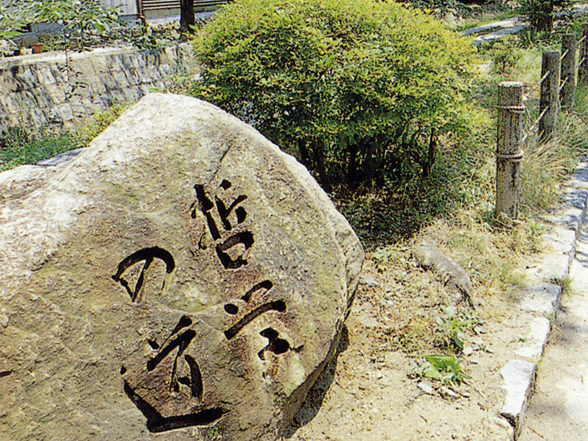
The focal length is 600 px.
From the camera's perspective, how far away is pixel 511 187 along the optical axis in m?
5.04

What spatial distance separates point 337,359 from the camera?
3.53 meters

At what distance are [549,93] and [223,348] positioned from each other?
5274 millimetres

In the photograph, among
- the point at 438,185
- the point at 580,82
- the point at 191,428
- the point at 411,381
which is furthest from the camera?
the point at 580,82

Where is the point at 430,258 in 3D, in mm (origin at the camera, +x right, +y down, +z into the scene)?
(993, 280, 4414)

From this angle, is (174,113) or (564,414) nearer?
(174,113)

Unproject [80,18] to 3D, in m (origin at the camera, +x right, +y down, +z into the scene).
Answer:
(-2.84, -2.69, 8.05)

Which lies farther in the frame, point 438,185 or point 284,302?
point 438,185

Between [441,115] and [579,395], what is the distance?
2327mm

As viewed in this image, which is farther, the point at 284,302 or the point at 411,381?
the point at 411,381

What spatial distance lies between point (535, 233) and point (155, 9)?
48.1 feet

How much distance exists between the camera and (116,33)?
38.4 feet

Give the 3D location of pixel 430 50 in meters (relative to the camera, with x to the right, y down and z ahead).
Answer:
(1.08, -1.35, 4.82)

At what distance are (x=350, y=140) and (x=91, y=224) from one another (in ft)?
8.79

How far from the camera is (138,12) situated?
51.6 feet

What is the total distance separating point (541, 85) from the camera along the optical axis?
6496mm

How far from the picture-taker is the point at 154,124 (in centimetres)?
266

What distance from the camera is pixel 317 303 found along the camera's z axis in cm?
293

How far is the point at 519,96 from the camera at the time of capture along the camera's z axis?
15.9 ft

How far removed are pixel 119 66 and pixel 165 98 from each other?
663 cm

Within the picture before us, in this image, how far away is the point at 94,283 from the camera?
2.35 meters

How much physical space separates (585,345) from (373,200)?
83.9 inches

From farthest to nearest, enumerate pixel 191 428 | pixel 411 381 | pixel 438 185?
pixel 438 185, pixel 411 381, pixel 191 428
